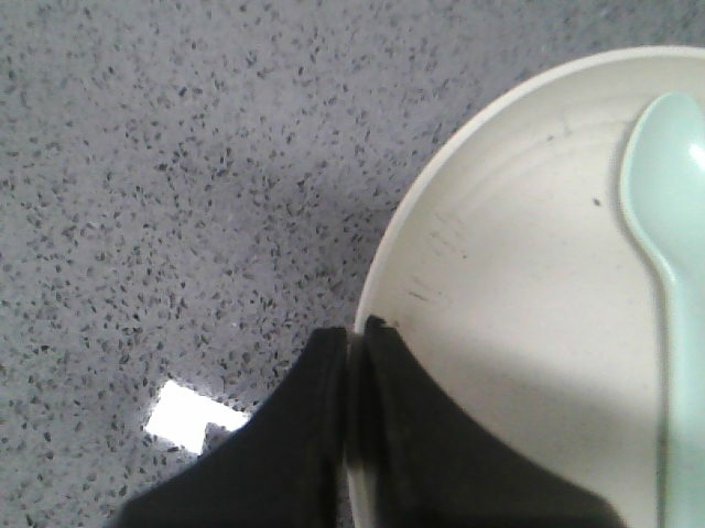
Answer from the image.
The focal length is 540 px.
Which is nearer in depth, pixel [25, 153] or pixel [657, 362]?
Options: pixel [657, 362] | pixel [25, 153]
pixel [657, 362]
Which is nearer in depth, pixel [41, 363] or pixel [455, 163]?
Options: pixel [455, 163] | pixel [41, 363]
pixel [455, 163]
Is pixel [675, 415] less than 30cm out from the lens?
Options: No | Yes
Yes
